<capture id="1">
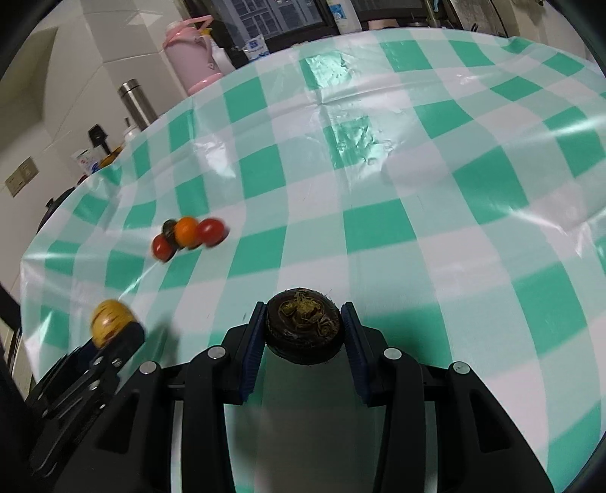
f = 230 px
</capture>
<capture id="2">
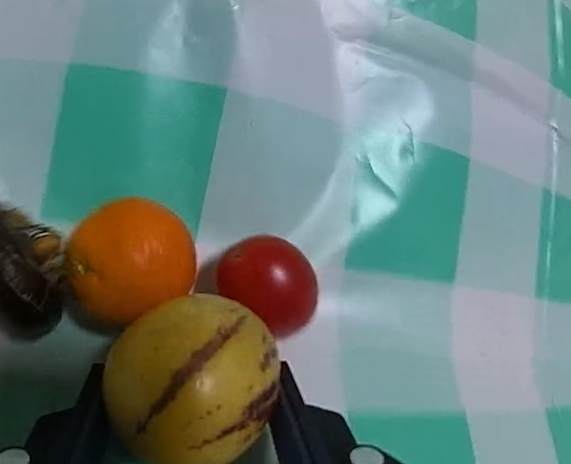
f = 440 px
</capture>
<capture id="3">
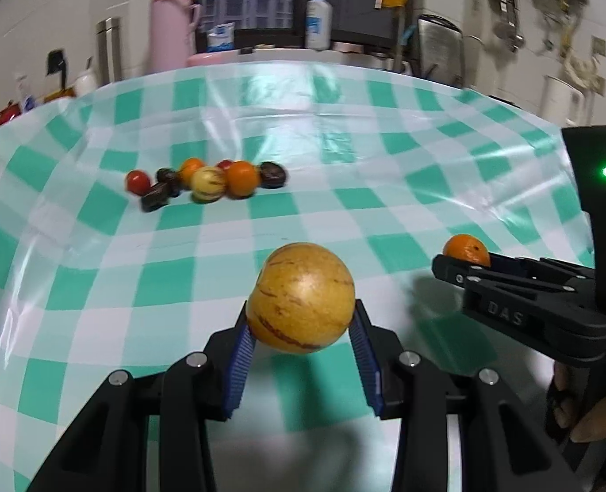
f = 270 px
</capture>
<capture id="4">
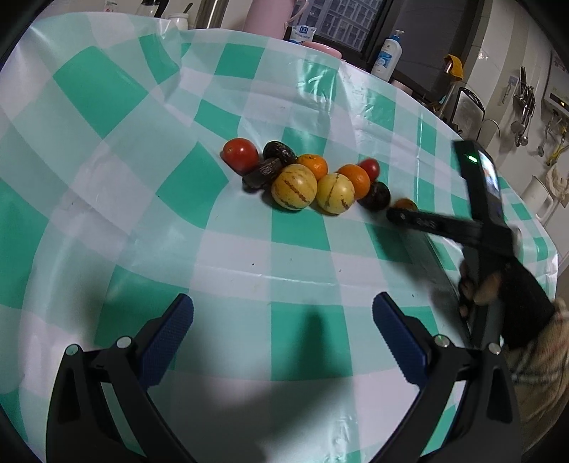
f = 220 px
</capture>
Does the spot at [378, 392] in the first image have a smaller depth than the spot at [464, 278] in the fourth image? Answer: yes
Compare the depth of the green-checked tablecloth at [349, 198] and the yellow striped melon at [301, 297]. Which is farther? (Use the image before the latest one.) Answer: the green-checked tablecloth
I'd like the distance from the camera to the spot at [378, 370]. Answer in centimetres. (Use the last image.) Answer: 12.9 centimeters
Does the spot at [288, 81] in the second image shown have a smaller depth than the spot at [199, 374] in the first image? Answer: no
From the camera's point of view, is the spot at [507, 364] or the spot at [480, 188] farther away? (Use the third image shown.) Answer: the spot at [480, 188]
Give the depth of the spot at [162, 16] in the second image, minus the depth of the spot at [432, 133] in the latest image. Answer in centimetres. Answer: -16.6 centimeters
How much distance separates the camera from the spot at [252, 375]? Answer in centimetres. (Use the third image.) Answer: 16.4 centimeters
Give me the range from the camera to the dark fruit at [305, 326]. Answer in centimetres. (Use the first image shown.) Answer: 10.0 centimeters
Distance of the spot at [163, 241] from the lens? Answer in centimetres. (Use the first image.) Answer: 26.6 centimeters
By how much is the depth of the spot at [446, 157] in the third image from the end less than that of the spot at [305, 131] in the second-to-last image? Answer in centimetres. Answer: 21.8 centimeters
